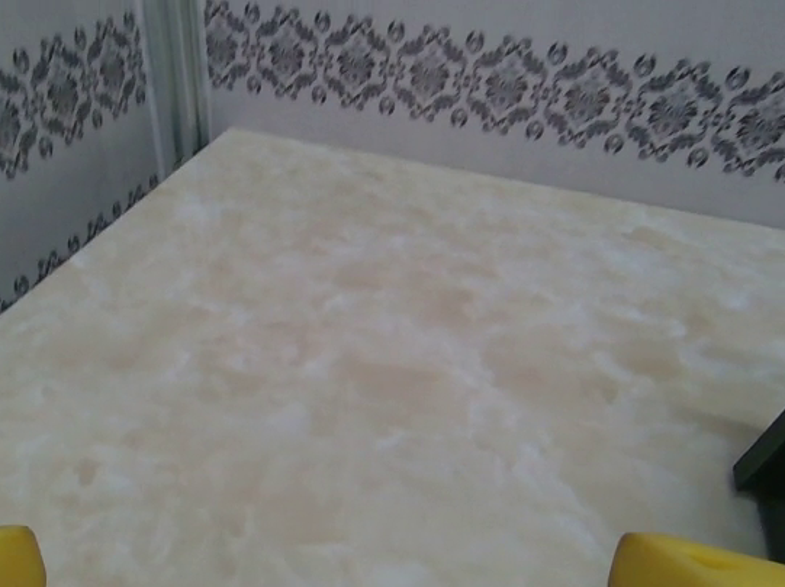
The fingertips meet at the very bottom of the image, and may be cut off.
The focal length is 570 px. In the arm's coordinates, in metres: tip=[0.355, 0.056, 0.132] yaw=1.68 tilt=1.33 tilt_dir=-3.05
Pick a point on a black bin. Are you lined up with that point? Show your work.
Black bin: pixel (774, 468)
Spot straight below the gripper: below the picture
Error right in the picture ≈ 0.191 m
Error up in the picture ≈ 0.099 m
Picture right, in the arm's axes = (cos(yaw), sin(yaw)) = (cos(1.68), sin(1.68)) = (-0.109, 0.994)
Picture up, in the arm's axes = (-sin(yaw), cos(yaw)) = (-0.994, -0.109)
Move = error right · picture right + error up · picture up = 0.191 · (-0.109, 0.994) + 0.099 · (-0.994, -0.109) = (-0.119, 0.179) m
Goal = tip + move = (0.355, 0.056) + (-0.119, 0.179) = (0.236, 0.235) m
Distance to move = √((-0.119)² + 0.179²) = 0.215 m
Lined up (within 0.02 m)? 0.215 ≥ 0.02, so no
